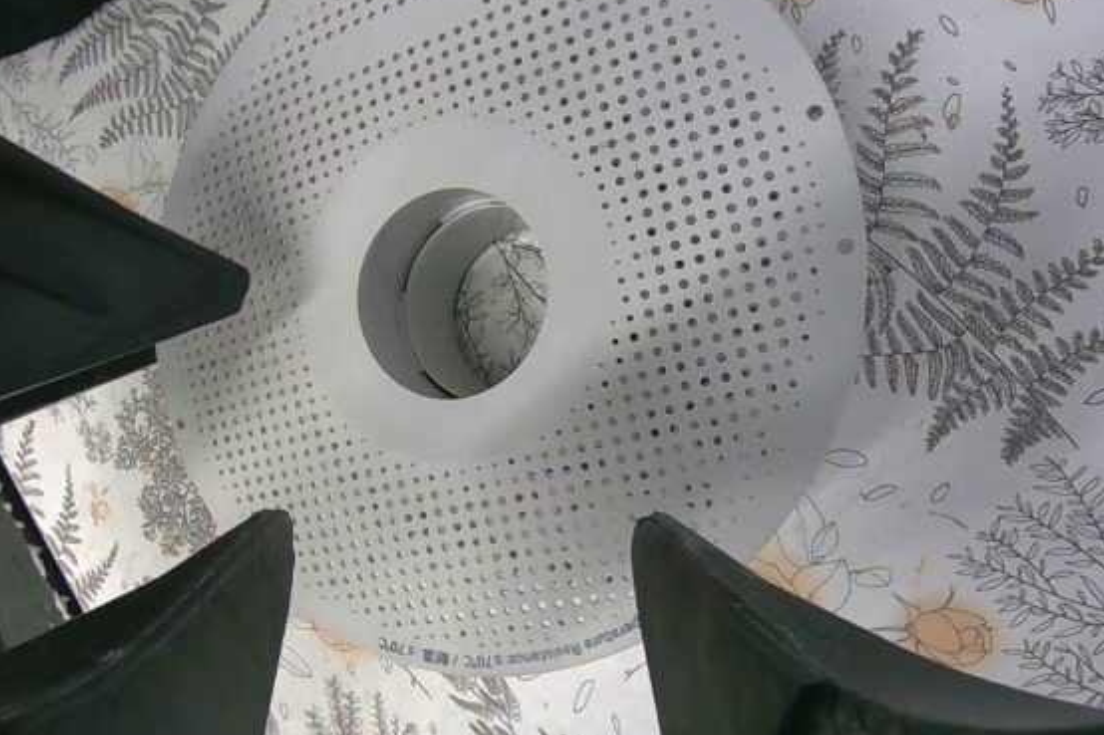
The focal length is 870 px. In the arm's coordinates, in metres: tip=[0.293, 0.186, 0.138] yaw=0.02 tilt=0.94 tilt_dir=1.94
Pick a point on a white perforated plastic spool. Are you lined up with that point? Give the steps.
White perforated plastic spool: at (566, 76)
Where the gripper would land, going straight down: (580, 497)
Gap right in the picture ~ -0.003 m
Gap up in the picture ~ 0.102 m
Picture right, in the arm's axes = (cos(yaw), sin(yaw)) = (cos(0.02), sin(0.02)) = (1.000, 0.020)
Picture up, in the arm's axes = (-sin(yaw), cos(yaw)) = (-0.020, 1.000)
Move = gap right * picture right + gap up * picture up = -0.003 * (1.000, 0.020) + 0.102 * (-0.020, 1.000) = (-0.005, 0.102) m
New position = tip + move = (0.293, 0.186) + (-0.005, 0.102) = (0.288, 0.288) m
Length of the move = sqrt((-0.005)**2 + 0.102**2) = 0.102 m
Lined up (within 0.02 m)? 0.102 >= 0.02, so no
